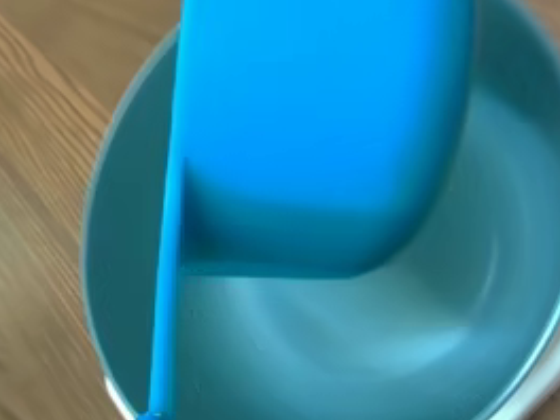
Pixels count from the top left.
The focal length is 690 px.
- depth margin the spot at 423,395 over the spot at 554,79: 6.4 cm.
- the spot at 554,5 minus the spot at 119,391 depth: 7.2 cm.
- sensor-to-spot at 465,213 distance: 25.3 cm.
- camera-to-spot at 126,353 distance: 23.6 cm.
- the spot at 531,319 depth from viewpoint: 22.9 cm.
